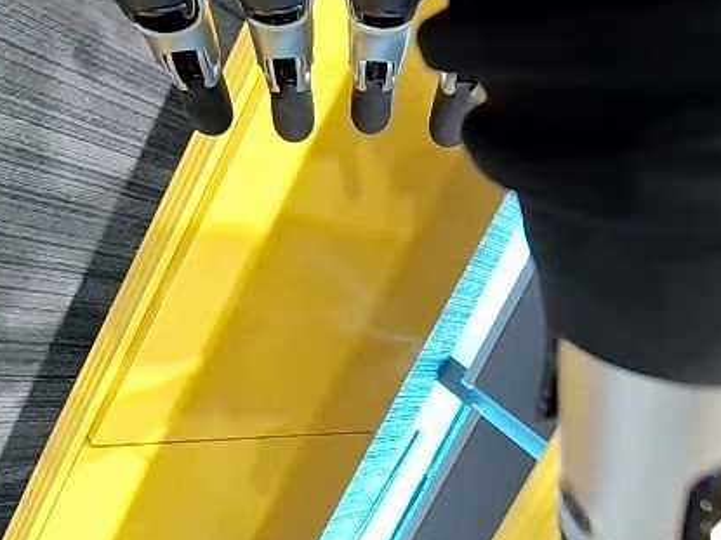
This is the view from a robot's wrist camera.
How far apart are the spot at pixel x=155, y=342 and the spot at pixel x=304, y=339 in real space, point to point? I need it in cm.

21.0 centimeters

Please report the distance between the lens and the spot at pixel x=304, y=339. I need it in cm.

69.8 centimeters or so.

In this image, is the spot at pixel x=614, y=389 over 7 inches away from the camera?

No

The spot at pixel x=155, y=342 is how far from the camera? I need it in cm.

Approximately 53.8 centimeters.

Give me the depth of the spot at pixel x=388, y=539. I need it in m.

The camera is 1.372 meters from the spot at pixel x=388, y=539.

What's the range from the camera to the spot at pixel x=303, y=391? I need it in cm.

73.9 centimeters from the camera.

